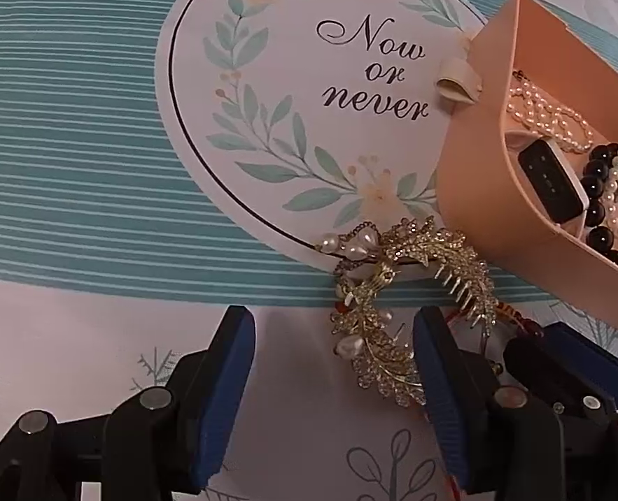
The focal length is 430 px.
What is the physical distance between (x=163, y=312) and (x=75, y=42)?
4.98 inches

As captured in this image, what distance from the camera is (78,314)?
136 mm

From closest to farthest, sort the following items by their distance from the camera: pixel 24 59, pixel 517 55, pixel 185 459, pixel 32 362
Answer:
pixel 185 459
pixel 32 362
pixel 24 59
pixel 517 55

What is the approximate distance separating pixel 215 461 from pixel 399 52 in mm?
199

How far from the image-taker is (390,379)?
5.72 inches

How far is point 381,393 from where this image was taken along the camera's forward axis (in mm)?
145

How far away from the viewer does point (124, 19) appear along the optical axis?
0.166 metres

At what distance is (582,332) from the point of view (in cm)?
18.7

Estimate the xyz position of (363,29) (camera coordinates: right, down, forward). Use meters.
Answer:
(0.027, -0.113, 0.198)

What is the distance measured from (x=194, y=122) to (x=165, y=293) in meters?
0.069

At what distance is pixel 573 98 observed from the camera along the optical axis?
0.215 m

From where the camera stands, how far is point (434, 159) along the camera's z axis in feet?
0.618

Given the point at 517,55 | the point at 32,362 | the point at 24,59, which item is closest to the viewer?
the point at 32,362

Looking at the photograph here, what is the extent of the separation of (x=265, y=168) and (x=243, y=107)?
0.029 m

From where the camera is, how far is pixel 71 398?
0.128 metres

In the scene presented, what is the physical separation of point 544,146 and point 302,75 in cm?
11.9

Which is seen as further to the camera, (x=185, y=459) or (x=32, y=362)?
(x=32, y=362)

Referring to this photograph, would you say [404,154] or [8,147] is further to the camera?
[404,154]

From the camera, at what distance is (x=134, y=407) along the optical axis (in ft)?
0.251

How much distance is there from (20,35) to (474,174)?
0.213m

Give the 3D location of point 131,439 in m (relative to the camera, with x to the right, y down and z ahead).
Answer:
(-0.032, 0.035, 0.068)

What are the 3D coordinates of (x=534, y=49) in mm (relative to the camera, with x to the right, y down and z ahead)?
(127, -111, 200)

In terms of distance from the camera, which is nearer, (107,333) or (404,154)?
(107,333)
